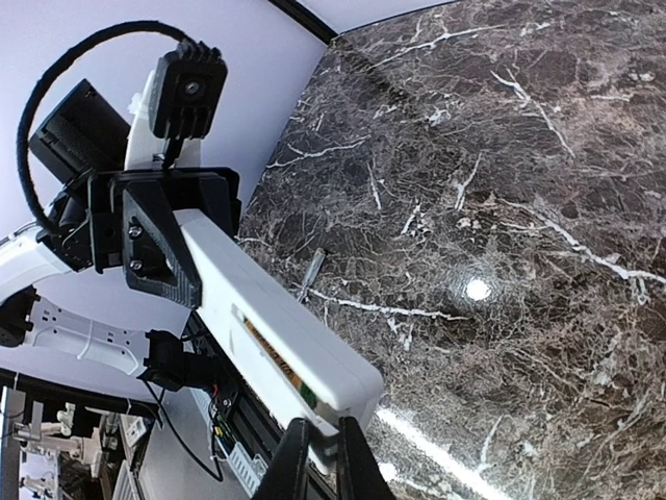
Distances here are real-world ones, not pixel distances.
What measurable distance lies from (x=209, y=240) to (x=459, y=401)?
0.844 ft

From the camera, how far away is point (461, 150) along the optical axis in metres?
0.376

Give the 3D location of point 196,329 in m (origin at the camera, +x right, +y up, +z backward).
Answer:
(-0.274, -0.170, -0.725)

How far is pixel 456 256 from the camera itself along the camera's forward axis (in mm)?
341

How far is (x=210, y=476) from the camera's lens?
51.5 cm

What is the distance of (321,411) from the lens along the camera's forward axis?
97mm

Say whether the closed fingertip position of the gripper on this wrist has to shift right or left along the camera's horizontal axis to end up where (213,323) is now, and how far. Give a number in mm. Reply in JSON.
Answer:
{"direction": "left", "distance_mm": 48}

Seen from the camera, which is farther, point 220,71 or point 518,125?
point 518,125

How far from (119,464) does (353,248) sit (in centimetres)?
126.3

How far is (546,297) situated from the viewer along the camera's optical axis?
259 mm

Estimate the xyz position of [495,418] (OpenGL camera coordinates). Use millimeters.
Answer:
(146, -141, -255)

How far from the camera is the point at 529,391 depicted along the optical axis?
24.4 cm

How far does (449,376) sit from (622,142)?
27.4 cm

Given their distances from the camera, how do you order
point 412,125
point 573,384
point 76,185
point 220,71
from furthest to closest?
point 412,125 → point 76,185 → point 573,384 → point 220,71

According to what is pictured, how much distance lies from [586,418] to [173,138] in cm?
34.3

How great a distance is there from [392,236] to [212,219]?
0.264 meters

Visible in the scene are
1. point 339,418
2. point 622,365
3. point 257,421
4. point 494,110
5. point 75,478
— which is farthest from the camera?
point 75,478

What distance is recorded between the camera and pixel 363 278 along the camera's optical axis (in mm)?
425

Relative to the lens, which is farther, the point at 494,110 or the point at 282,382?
the point at 494,110

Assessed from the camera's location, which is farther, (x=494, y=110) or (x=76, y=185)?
(x=494, y=110)

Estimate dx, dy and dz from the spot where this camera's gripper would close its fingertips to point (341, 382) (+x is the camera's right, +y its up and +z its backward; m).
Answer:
(0.005, 0.016, 0.000)

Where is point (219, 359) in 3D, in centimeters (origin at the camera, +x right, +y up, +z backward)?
(-18.6, -19.4, -59.9)

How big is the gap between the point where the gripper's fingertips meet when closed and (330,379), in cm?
1.7

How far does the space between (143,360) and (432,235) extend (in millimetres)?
444

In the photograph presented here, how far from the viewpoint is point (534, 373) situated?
0.246m

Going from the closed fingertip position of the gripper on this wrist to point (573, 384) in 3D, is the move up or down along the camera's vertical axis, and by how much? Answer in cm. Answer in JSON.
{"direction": "down", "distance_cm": 5.2}

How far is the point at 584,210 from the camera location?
253mm
